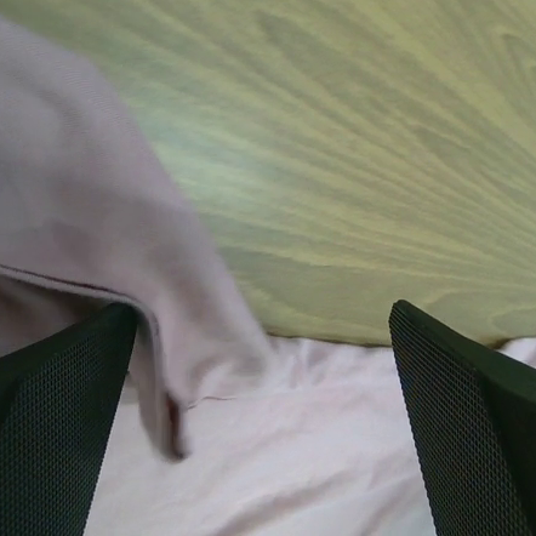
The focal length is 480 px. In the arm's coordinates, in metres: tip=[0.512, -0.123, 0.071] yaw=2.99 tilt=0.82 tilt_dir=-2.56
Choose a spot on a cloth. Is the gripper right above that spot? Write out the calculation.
Cloth: at (36, 211)
Going straight down, the gripper lands at: (185, 257)
Offset right in the picture ≈ -0.049 m
Offset up in the picture ≈ 0.028 m
Picture right, in the arm's axes = (cos(yaw), sin(yaw)) = (cos(2.99), sin(2.99)) = (-0.989, 0.151)
Picture up, in the arm's axes = (-sin(yaw), cos(yaw)) = (-0.151, -0.989)
Move = offset right · picture right + offset up · picture up = -0.049 · (-0.989, 0.151) + 0.028 · (-0.151, -0.989) = (0.044, -0.035) m
Target = tip + move = (0.512, -0.123) + (0.044, -0.035) = (0.556, -0.158) m
Distance to move = √(0.044² + (-0.035)²) = 0.056 m
Lined up (within 0.02 m)? 0.056 ≥ 0.02, so no
